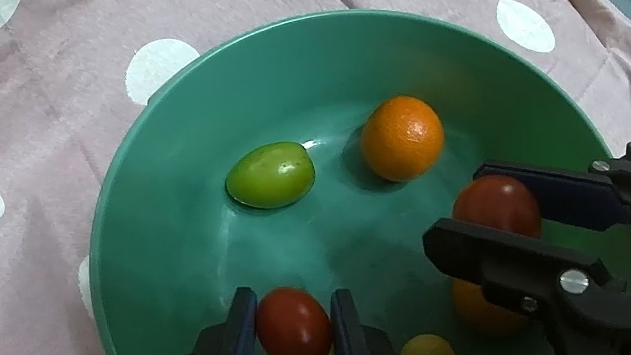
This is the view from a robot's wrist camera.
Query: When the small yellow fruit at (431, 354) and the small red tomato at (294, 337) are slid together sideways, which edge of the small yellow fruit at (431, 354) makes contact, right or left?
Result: left
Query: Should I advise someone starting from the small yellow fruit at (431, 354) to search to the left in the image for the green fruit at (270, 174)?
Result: yes
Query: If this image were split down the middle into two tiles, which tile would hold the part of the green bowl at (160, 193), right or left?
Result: left
